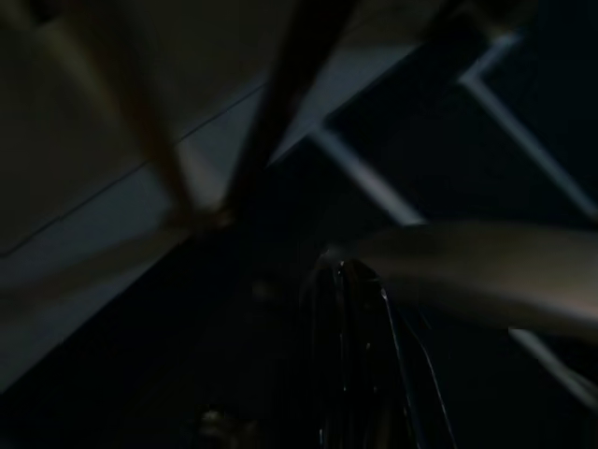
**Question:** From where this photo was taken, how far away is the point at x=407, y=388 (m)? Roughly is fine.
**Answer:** around 0.07 m

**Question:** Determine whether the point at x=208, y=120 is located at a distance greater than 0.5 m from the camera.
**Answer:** yep

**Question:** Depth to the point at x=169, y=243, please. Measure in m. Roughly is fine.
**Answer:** around 0.82 m

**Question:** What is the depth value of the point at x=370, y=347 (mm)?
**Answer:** around 73 mm

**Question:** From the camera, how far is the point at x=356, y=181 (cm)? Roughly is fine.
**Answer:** around 101 cm

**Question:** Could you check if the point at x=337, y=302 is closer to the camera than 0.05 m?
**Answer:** nope

